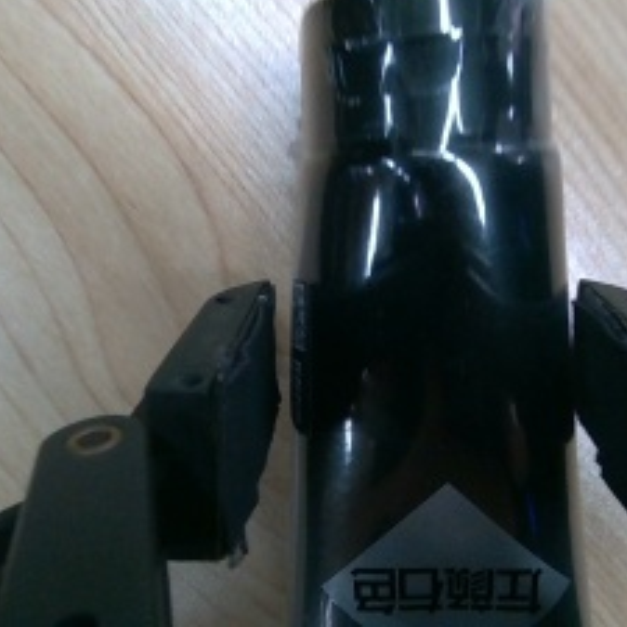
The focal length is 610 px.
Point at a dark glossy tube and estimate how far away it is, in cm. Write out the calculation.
Position in the image: (427, 333)
Opposite edges: (296, 299), (564, 299)
Span in the image = 564 - 296 = 268 px
True span: about 3.5 cm
Distance = focal length * true span / span in the image = 610 * 3.5 / 268 = 8.0 cm
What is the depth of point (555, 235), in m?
0.077
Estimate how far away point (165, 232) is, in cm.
11.3
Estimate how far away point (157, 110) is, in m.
0.113
